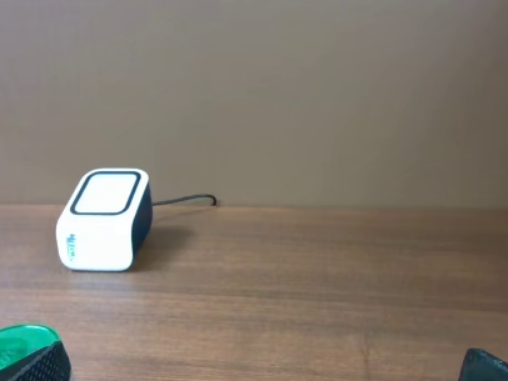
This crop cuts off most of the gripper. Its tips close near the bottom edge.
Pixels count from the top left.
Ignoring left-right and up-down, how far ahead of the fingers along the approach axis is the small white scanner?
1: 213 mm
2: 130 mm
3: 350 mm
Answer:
3
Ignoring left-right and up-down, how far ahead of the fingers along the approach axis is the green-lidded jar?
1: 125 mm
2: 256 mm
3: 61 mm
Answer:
1
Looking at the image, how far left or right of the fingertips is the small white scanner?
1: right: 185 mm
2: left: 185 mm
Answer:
2
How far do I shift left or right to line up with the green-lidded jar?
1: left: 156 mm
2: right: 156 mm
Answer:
1
